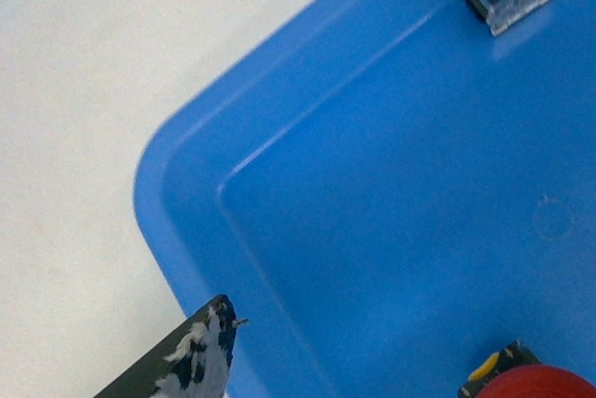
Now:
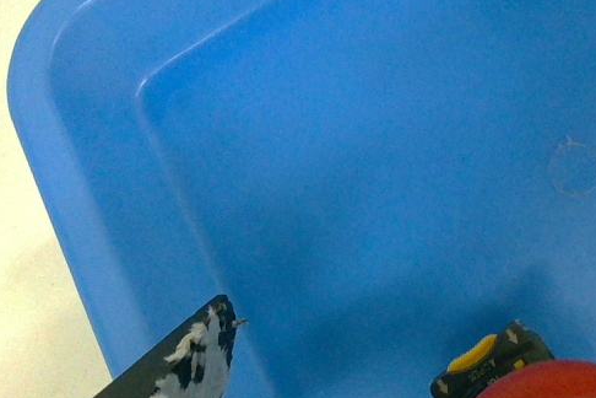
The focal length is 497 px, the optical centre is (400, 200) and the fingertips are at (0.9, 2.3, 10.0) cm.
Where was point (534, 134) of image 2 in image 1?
[519, 195]
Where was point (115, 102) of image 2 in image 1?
[205, 205]
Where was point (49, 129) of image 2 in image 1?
[167, 233]
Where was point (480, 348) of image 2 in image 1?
[489, 362]
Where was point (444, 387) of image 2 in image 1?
[467, 392]
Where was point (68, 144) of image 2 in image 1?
[179, 239]
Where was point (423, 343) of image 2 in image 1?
[452, 363]
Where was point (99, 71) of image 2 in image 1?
[192, 184]
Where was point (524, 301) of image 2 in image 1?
[524, 325]
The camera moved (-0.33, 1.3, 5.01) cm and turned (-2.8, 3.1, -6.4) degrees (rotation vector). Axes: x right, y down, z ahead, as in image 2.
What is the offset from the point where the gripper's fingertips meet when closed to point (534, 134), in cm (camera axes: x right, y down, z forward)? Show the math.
Match in image 1: (519, 195)
Lens distortion: small
Corrected for the turn = (519, 195) rotated by (2.8, -3.1, 6.4) degrees = (492, 183)
Disparity in y = 183 − 134 = 49 px
Pixels from centre = 183 − 200 = -17 px
Depth = (focal length × move down − pixels from centre × move ahead) / disparity = (497 × 1.3 − (-17) × 5.01) / 49 = (646.1 − (-85.17)) / 49 = 731.27 / 49 = 14.9 cm
Right of the camera = (x − centre x) × depth / focal length = (534 − 400) × 14.9 / 497 = 4.0 cm
Down from the camera = (y − centre y) × depth / focal length = (134 − 200) × 14.9 / 497 = -2.0 cm
Offset = (right, down, depth) − fingertips = (4.0, -2.0, 14.9) − (0.9, 2.3, 10.0) = (3.1, -4.3, 4.9) cm
Between the fingers? no
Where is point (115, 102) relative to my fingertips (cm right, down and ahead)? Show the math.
Match in image 1: (205, 205)
Lens distortion: small
Corrected for the turn = (205, 205) rotated by (2.8, -3.1, 6.4) degrees = (175, 157)
Disparity in x = 175 − 115 = 60 px
Pixels from centre = 175 − 400 = -225 px
Depth = (focal length × move right − pixels from centre × move ahead) / disparity = (497 × (-0.33) − (-225) × 5.01) / 60 = (-164.01 − (-1127.25)) / 60 = 963.24 / 60 = 16.1 cm
Right of the camera = (x − centre x) × depth / focal length = (115 − 400) × 16.1 / 497 = -9.2 cm
Down from the camera = (y − centre y) × depth / focal length = (102 − 200) × 16.1 / 497 = -3.2 cm
Offset = (right, down, depth) − fingertips = (-9.2, -3.2, 16.1) − (0.9, 2.3, 10.0) = (-10.1, -5.5, 6.1) cm
Between the fingers? no
